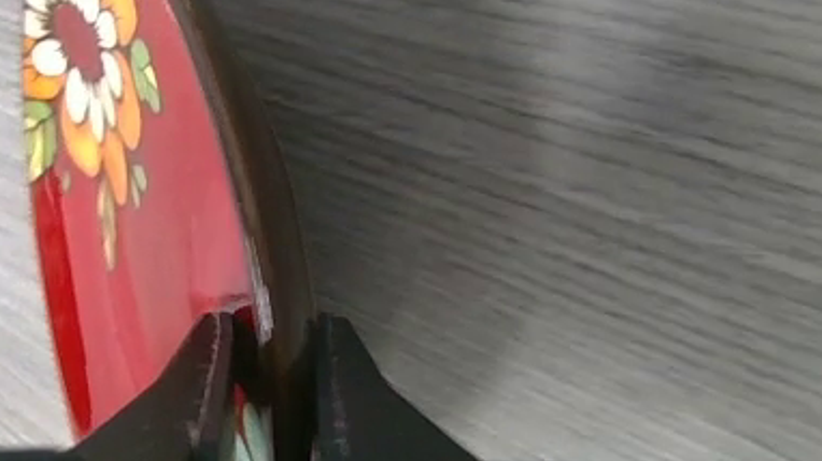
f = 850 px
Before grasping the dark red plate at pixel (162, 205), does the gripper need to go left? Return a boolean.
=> true
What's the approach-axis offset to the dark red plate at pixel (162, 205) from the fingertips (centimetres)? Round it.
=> About 3 centimetres along the axis.
